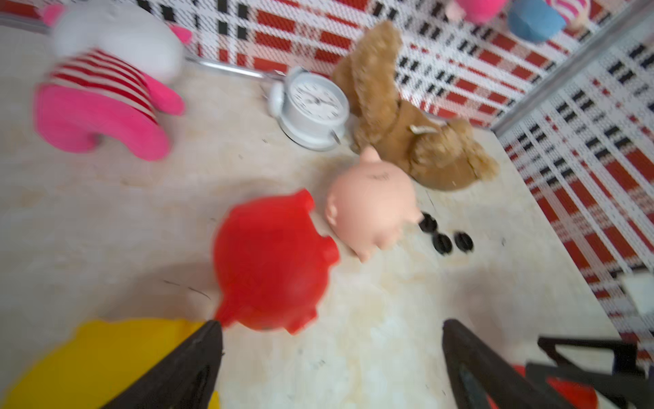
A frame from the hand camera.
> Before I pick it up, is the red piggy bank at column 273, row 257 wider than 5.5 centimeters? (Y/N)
Y.
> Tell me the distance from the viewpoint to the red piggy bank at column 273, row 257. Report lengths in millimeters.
The camera is 179 millimeters from the red piggy bank at column 273, row 257.
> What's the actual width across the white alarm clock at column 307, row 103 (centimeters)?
I'd say 12.3 centimeters.
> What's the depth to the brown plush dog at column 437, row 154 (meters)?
I'd say 0.311 meters.
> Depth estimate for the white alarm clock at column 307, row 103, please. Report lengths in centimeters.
35.8 centimeters from the camera.
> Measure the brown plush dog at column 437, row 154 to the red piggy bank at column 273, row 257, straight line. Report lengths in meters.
About 0.252 meters, straight-line.
